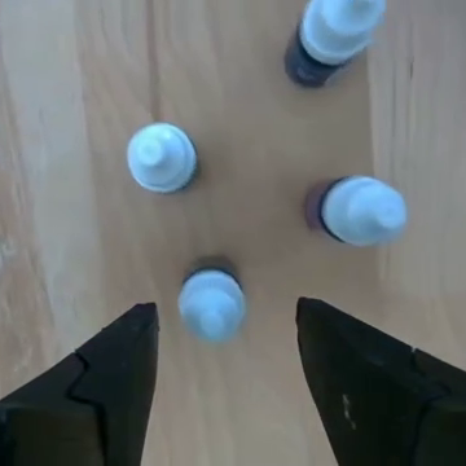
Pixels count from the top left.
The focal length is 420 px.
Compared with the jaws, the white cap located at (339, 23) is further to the right in the image.
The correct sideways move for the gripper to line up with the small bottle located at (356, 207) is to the right.
